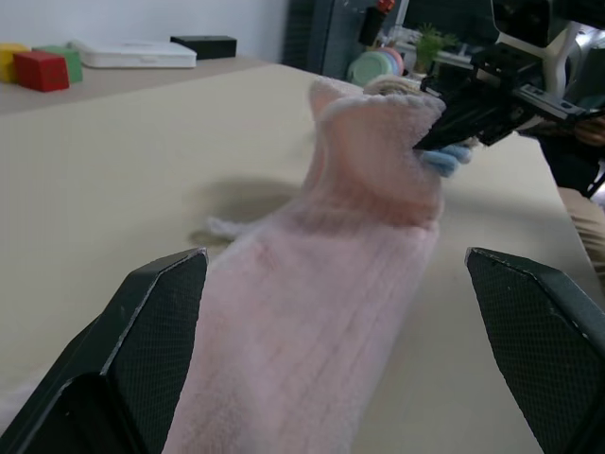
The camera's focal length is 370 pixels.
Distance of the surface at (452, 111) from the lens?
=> It's 24.0 cm away.
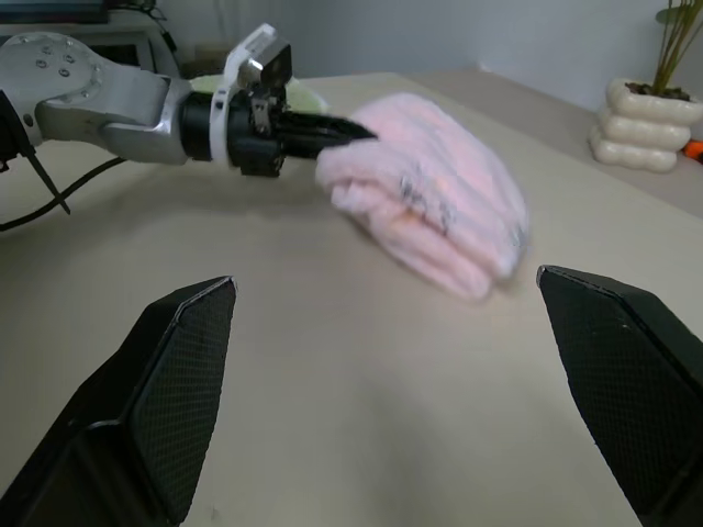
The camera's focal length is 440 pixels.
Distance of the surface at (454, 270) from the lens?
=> It's 29.7 cm away.
